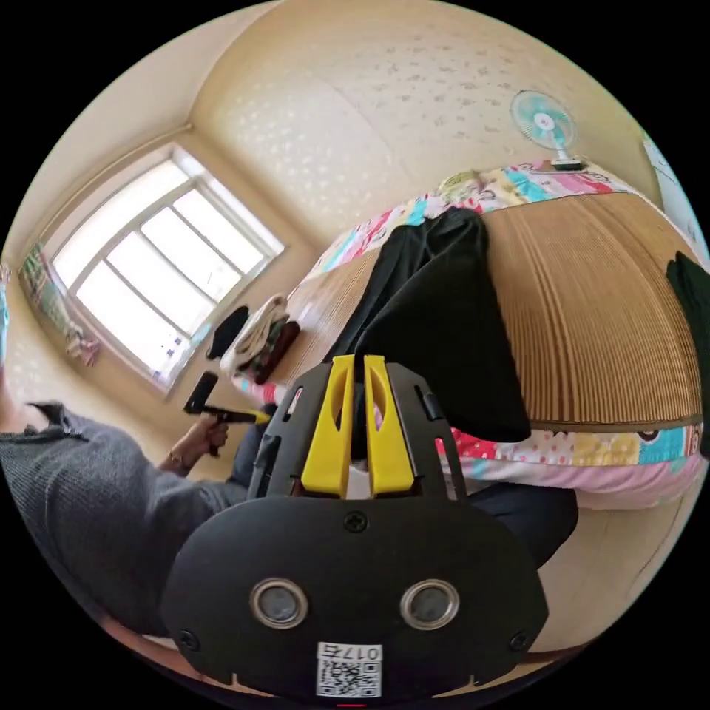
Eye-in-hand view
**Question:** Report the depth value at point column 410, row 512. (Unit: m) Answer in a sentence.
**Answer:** From where the picture was taken, point column 410, row 512 is about 0.05 m away.

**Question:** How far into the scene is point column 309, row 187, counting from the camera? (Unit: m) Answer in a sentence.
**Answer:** Point column 309, row 187 sits 1.44 m from the camera.

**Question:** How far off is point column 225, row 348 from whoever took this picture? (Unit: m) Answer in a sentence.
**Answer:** In this image, the depth of point column 225, row 348 is roughly 0.98 m.

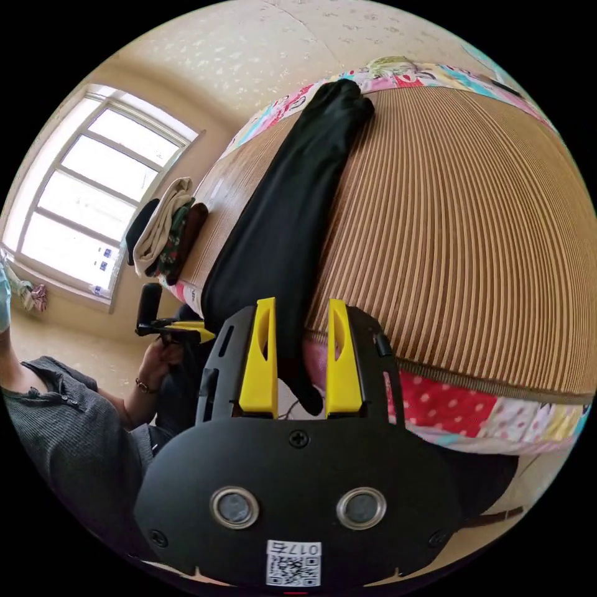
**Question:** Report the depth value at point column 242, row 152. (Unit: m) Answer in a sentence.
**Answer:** From where the picture was taken, point column 242, row 152 is about 0.63 m away.

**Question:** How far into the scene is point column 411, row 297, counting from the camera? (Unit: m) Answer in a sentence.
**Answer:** Point column 411, row 297 sits 0.14 m from the camera.

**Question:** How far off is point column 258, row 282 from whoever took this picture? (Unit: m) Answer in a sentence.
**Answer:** In this image, the depth of point column 258, row 282 is roughly 0.25 m.

